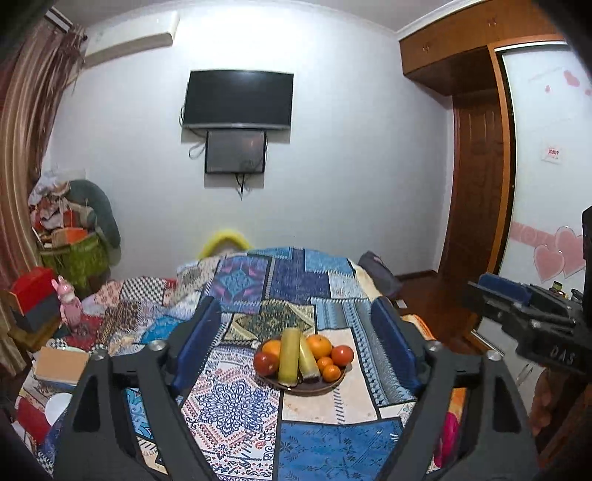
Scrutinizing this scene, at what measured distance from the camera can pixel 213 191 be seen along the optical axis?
146.5 centimetres

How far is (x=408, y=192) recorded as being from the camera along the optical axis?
6.185 ft

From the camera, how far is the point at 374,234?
1909 millimetres

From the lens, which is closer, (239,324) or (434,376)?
(434,376)

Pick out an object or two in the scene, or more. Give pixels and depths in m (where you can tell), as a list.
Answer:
- red tomato (265, 363): 0.363 m
- dark plate (335, 385): 0.381 m
- wooden wardrobe (477, 155): 1.552 m
- bed (333, 436)

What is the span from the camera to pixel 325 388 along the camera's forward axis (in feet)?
1.17

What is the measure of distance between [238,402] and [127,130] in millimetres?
1756

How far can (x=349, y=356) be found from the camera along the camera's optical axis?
41.6cm

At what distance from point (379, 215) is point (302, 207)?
694 millimetres

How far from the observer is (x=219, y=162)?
1.35 metres

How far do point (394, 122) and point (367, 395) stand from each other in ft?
6.54

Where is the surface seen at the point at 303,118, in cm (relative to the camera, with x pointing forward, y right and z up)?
(148.5, 4.3, 86.8)

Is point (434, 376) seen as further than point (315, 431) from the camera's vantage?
No

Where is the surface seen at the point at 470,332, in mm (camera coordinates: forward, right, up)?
(1117, 1176, -636)

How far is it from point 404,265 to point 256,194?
1.60m

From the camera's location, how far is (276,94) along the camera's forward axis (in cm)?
132.6

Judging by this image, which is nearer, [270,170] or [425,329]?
[425,329]

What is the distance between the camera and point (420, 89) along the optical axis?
64.91 inches
